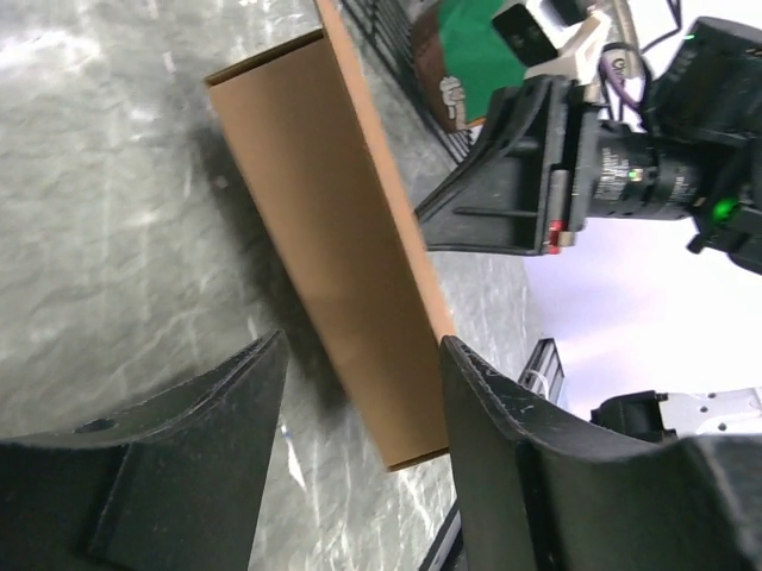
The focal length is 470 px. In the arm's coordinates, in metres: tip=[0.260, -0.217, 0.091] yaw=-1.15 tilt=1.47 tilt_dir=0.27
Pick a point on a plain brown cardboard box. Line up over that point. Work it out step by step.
Plain brown cardboard box: pixel (303, 130)
Where the gripper would land: (198, 382)
Error right in the image ~ -0.022 m (measured in the arm's xy plane; from this camera angle, the point appears right of the landing spot)
Error up in the image ~ 0.086 m
Image right, in the arm's axes = (cos(yaw), sin(yaw)) = (cos(-1.15), sin(-1.15)) = (0.408, -0.913)
Image up, in the arm's axes = (-sin(yaw), cos(yaw)) = (0.913, 0.408)
Move = error right * image right + error up * image up = -0.022 * (0.408, -0.913) + 0.086 * (0.913, 0.408) = (0.070, 0.055) m
Target = tip + move = (0.260, -0.217) + (0.070, 0.055) = (0.330, -0.162) m
Distance to move = sqrt(0.070**2 + 0.055**2) = 0.089 m
Lined up to begin with (within 0.02 m)? 0.089 >= 0.02, so no
